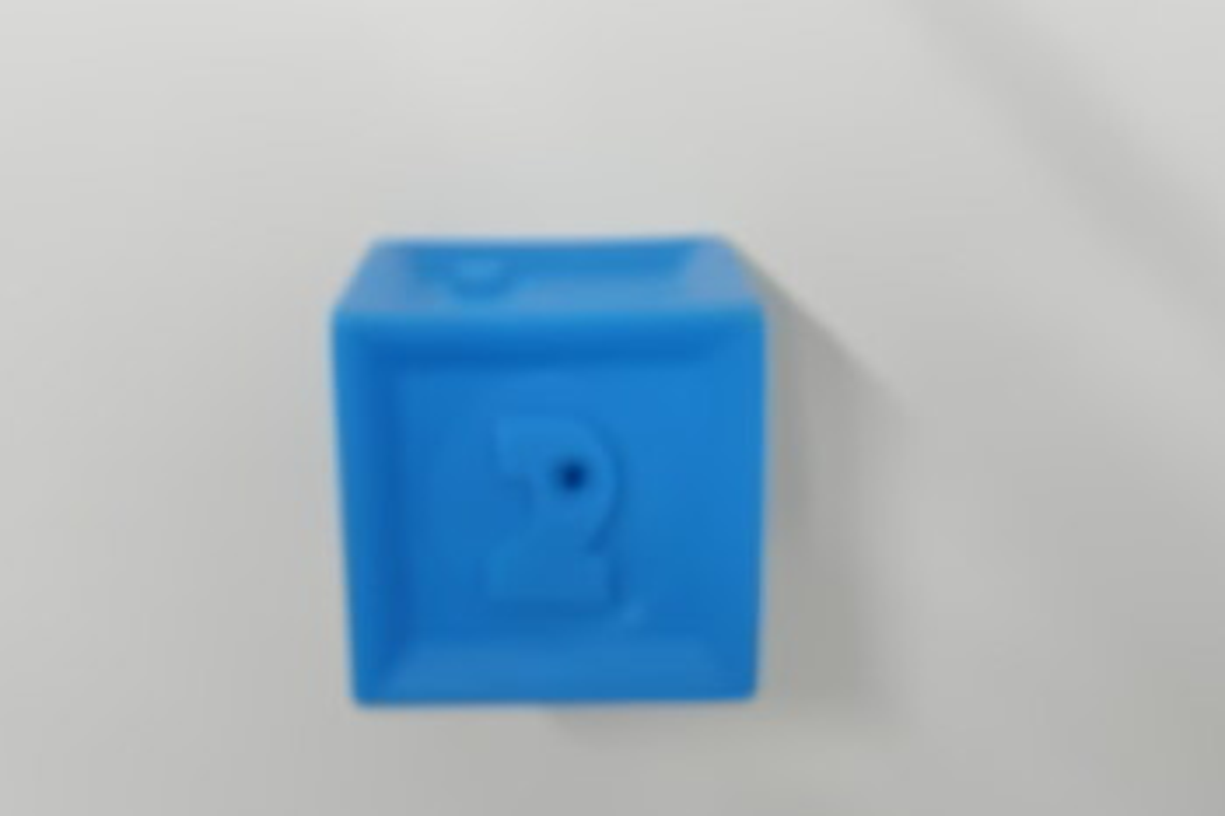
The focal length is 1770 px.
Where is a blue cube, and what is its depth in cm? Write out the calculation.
Location: (554, 400)
Edges: (339, 474), (759, 469)
Size in the image = √((759 − 339)² + (474 − 469)²) = 420 px
Physical size ≈ 5.2 cm
Distance = focal length × physical size / size in the image = 1770 × 5.2 / 420 = 21.9 cm
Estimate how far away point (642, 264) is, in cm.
24.5
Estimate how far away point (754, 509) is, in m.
0.221
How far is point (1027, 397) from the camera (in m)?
0.267
